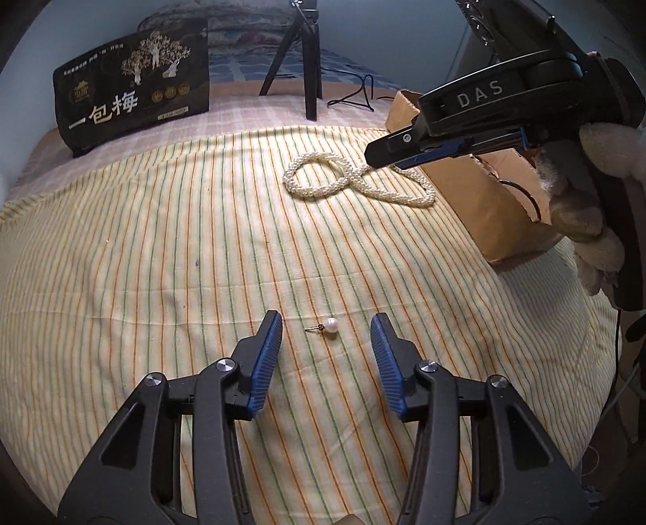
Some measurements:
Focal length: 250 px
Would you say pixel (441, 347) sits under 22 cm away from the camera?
Yes.
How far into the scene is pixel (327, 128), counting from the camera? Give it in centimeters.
27.7 cm.
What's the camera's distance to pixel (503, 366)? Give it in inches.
5.3 in.
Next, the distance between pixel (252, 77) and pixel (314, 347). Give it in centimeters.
62.2 cm.
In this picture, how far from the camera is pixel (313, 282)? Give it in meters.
0.152 m.
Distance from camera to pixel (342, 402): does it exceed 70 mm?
Yes.
